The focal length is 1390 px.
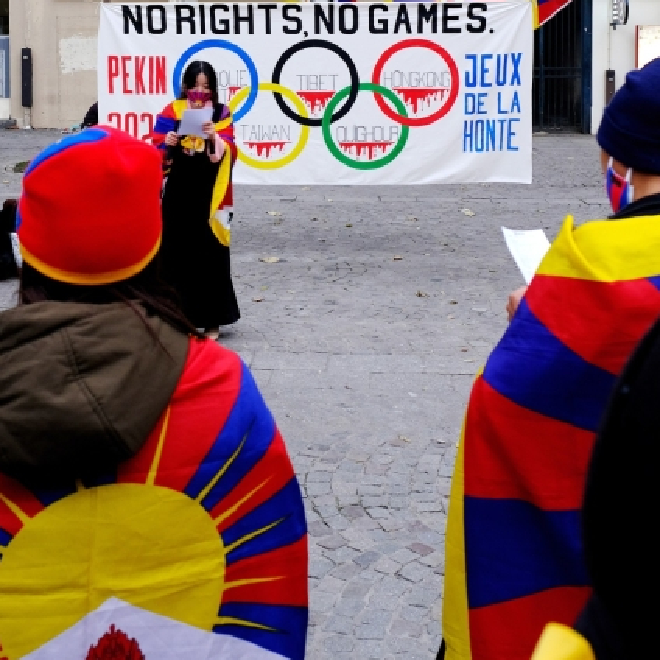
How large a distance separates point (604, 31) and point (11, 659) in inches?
1115

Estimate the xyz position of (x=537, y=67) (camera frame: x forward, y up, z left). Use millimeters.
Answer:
(29364, 5497, -4355)

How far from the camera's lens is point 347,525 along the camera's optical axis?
211 inches

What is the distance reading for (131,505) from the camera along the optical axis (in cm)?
235

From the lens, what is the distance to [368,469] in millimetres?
6044

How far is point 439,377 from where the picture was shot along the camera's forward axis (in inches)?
301

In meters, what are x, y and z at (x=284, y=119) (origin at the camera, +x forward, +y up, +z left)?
(11.96, 1.81, 0.39)

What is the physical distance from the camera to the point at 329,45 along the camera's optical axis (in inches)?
472

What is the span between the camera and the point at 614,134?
2.96 meters

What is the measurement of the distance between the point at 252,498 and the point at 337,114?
979 cm

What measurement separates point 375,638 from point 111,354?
90.4 inches

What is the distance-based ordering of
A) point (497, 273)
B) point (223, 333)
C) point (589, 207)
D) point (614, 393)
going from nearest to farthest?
point (614, 393) → point (223, 333) → point (497, 273) → point (589, 207)

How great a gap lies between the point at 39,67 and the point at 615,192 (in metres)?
27.6

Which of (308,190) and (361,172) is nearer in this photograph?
(361,172)

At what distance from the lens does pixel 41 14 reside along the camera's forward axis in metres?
29.1

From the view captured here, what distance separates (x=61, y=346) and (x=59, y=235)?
0.23 meters

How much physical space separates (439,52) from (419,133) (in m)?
0.70

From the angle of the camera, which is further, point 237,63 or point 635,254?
point 237,63

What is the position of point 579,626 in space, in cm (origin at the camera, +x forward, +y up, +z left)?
(108, -23, -19)

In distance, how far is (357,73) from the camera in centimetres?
1200

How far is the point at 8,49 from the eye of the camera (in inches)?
1163

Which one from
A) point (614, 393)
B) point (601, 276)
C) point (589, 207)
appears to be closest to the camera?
point (614, 393)

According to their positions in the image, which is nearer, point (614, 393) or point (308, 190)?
point (614, 393)
